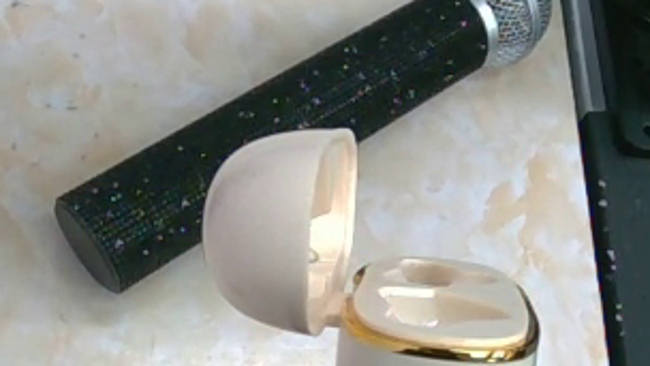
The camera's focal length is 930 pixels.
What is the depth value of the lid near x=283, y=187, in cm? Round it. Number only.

12

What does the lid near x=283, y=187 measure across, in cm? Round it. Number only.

2

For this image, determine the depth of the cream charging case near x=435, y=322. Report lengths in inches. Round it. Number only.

4

